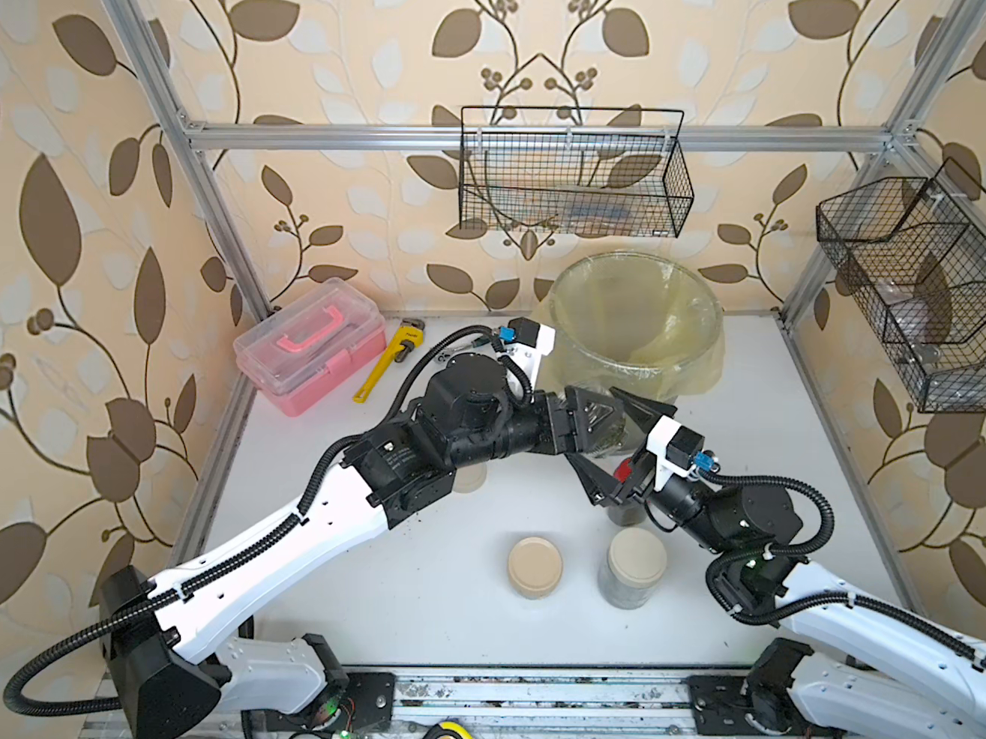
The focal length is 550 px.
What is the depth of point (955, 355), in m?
0.760
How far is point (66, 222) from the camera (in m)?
0.722
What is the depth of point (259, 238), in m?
1.123
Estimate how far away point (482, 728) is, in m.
0.749
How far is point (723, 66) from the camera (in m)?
0.860
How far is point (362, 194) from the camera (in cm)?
103.5
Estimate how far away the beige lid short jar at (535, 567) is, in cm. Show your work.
Real span ≈ 8.5 cm
Opposite edges: (506, 567), (564, 567)
Span in pixels = 564 - 506 = 58 px
Distance = focal length * real span / span in pixels = 550 * 8.5 / 58 = 80.6 cm
